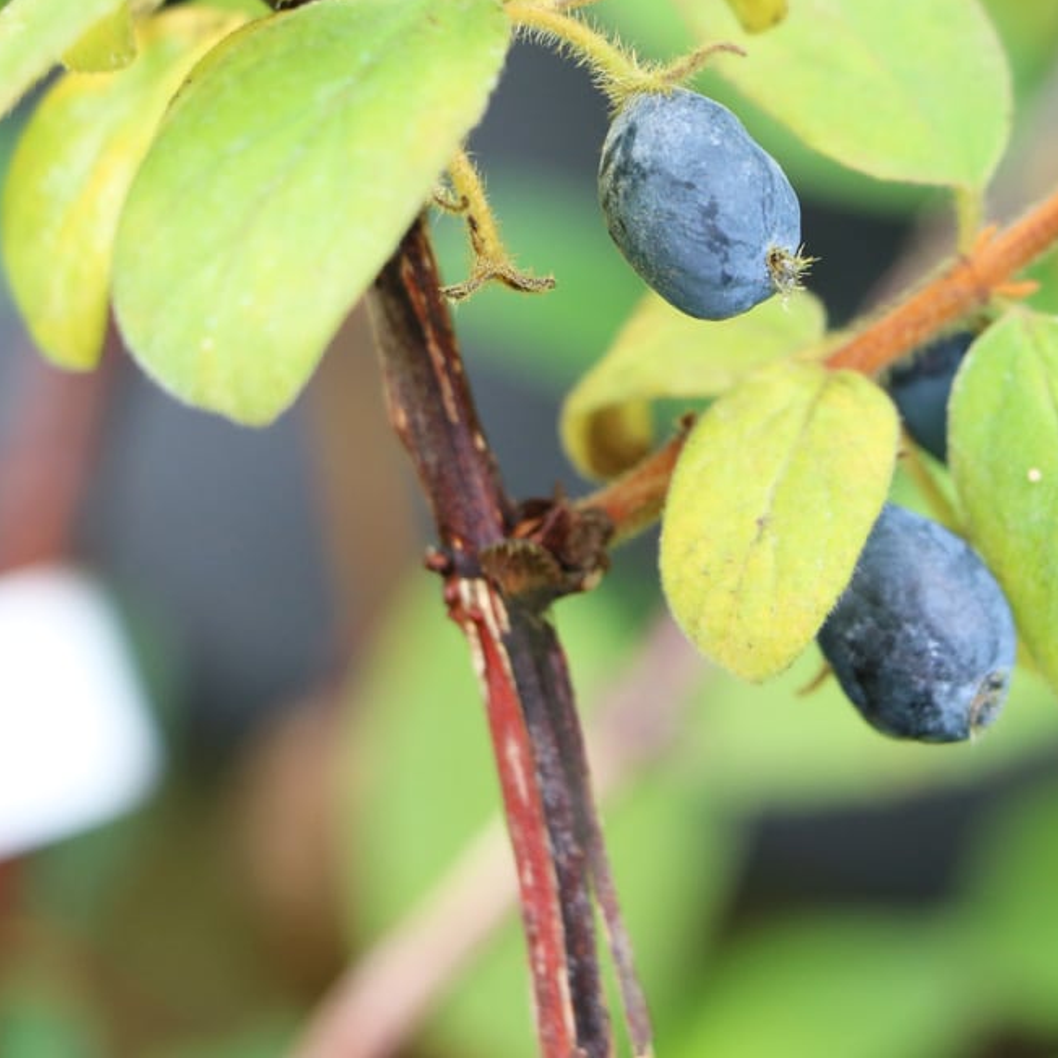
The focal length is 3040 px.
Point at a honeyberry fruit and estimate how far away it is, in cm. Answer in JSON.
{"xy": [920, 632], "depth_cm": 17.1}
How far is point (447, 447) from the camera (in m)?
0.165
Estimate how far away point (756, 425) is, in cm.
16.9
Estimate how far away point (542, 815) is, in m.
0.164
